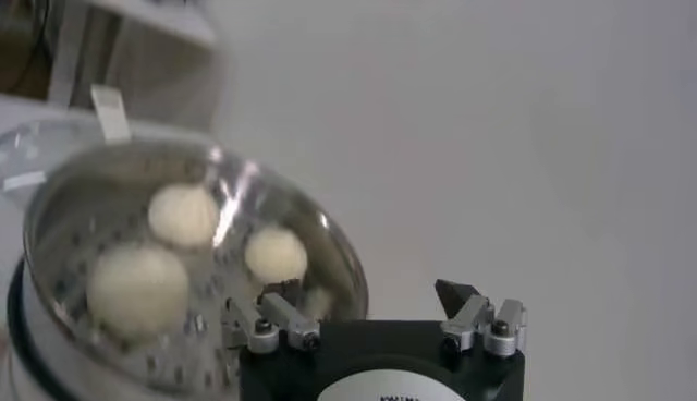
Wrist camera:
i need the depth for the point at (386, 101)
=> 50.4 centimetres.
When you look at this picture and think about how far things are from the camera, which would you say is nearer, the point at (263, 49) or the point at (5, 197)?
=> The point at (5, 197).
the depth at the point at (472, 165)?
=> 44.2 centimetres.
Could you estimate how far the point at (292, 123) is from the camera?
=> 62.1 centimetres.
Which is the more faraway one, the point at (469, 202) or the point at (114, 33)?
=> The point at (114, 33).
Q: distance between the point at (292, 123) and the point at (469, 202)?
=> 33.2 centimetres.
